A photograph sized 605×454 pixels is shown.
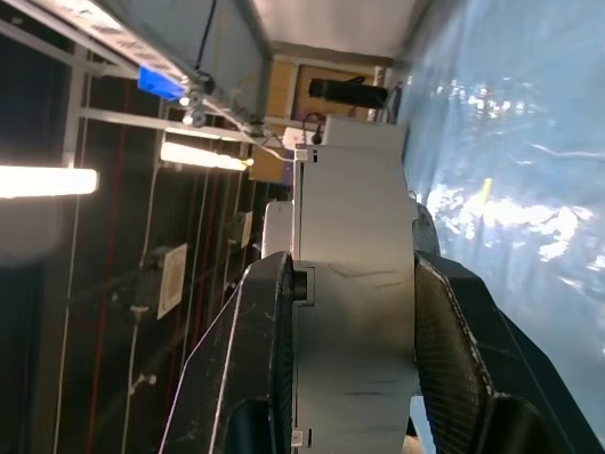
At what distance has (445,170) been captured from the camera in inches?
20.54

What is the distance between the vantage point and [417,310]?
0.287ft

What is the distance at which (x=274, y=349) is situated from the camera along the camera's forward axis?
0.07 m

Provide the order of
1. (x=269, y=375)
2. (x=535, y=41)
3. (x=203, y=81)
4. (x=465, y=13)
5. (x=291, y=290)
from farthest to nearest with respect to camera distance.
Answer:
(x=203, y=81)
(x=465, y=13)
(x=535, y=41)
(x=291, y=290)
(x=269, y=375)

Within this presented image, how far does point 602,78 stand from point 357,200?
218 mm

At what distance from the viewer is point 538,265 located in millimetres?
271

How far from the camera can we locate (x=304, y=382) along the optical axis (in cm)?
9.3

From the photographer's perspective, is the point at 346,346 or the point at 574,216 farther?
the point at 574,216

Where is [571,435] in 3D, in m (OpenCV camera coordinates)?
(0.034, 0.026, 0.056)

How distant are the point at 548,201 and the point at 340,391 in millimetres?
233

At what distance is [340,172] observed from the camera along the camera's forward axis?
0.328ft

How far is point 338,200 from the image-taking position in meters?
0.10

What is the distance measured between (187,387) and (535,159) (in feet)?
0.97

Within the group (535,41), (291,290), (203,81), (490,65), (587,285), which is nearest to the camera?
(291,290)

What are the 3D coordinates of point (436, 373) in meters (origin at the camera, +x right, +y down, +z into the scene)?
(0.023, 0.025, 0.076)

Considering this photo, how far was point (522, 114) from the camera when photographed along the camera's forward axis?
1.083 ft

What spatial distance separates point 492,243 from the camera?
0.34 metres

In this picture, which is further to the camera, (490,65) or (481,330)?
(490,65)

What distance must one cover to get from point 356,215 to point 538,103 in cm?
27.5

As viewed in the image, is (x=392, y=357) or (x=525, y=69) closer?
(x=392, y=357)

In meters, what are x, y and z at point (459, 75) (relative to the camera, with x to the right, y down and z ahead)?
(0.186, -0.179, 0.530)

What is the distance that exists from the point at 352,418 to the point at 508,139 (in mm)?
313
